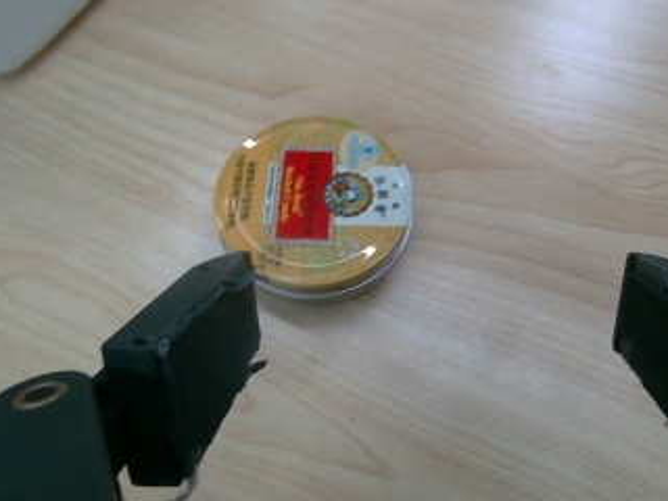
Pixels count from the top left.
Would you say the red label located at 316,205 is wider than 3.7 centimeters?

Nope.

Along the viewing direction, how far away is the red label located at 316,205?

15.8 centimeters.

